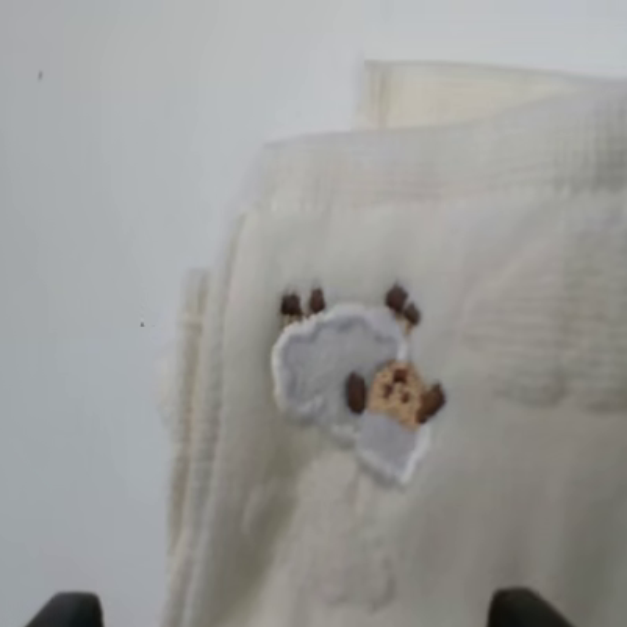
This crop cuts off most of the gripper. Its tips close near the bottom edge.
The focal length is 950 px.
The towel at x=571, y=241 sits 6 cm from the gripper's fingertips.
